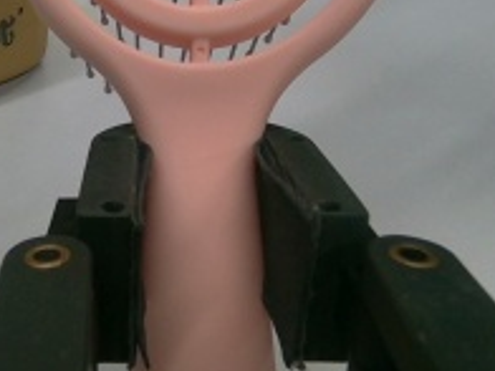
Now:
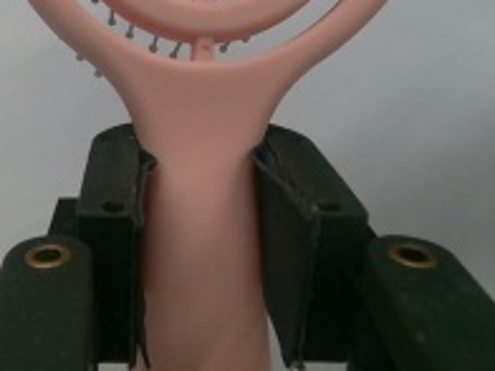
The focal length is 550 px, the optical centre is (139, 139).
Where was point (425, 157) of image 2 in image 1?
out of view
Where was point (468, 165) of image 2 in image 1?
out of view
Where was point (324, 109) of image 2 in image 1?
[468, 118]
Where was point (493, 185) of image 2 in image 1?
out of view
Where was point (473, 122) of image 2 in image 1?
out of view
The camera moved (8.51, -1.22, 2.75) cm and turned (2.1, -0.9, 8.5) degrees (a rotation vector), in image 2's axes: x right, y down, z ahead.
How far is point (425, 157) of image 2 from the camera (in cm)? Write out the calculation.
In image 1: out of view, so can't triangulate
Estimated depth ~ 22.0 cm
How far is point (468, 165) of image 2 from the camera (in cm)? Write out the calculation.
In image 1: out of view, so can't triangulate
Estimated depth ~ 21.6 cm
